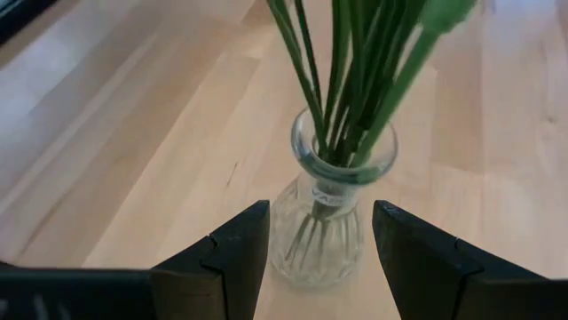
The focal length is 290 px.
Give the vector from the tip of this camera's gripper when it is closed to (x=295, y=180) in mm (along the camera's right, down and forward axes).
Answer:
(-2, -3, 146)

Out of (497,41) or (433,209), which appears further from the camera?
(497,41)

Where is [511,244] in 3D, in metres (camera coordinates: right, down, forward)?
(0.191, 0.069, 0.241)

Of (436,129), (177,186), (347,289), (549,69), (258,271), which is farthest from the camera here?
(549,69)

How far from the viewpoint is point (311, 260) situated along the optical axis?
0.22m

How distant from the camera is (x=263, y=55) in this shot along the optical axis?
34.3 cm

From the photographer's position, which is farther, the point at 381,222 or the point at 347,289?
the point at 347,289

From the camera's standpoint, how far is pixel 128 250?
221 mm

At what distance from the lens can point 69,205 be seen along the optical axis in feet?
0.78

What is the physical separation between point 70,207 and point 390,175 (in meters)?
0.28

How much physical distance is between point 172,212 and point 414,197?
8.36 inches

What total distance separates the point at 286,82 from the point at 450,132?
183 mm

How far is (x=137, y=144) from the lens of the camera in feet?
0.89

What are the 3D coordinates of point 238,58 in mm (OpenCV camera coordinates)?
(-57, -123, 339)

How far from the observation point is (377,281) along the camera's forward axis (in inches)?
8.68

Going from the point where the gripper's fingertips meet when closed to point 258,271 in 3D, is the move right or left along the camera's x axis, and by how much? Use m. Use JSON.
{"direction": "left", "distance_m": 0.019}

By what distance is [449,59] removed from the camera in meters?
0.36

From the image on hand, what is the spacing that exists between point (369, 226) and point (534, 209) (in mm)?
157

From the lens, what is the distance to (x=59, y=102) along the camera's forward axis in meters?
0.29

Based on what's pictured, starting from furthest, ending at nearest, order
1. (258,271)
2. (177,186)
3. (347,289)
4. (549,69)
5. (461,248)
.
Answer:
(549,69)
(177,186)
(347,289)
(258,271)
(461,248)

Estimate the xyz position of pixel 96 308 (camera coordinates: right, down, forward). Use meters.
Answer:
(-0.025, 0.019, 0.037)

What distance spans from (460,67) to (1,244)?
0.49 meters

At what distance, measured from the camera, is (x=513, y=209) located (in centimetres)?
25.8

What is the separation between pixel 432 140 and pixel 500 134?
7.7 centimetres

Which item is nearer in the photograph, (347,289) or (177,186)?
(347,289)

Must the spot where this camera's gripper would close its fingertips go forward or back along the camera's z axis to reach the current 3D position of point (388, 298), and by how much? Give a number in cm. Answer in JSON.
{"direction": "forward", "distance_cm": 10.5}

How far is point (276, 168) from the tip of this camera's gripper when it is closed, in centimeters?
15.8
